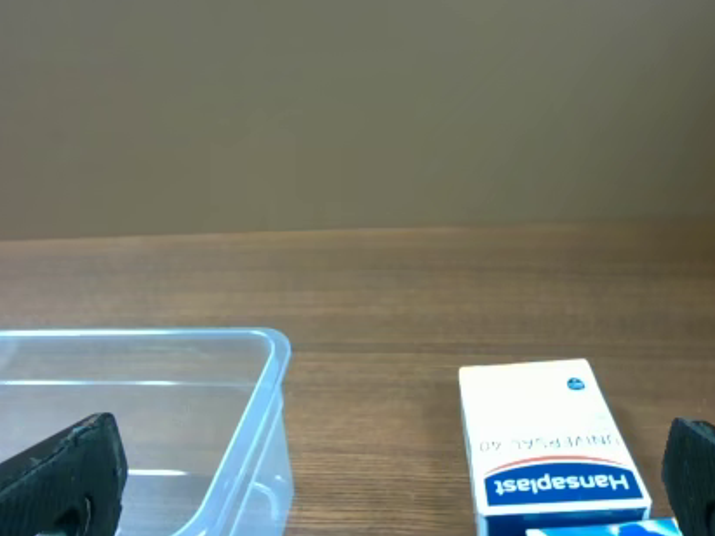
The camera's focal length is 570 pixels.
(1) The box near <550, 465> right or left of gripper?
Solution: Right.
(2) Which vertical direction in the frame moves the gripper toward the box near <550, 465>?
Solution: Down.
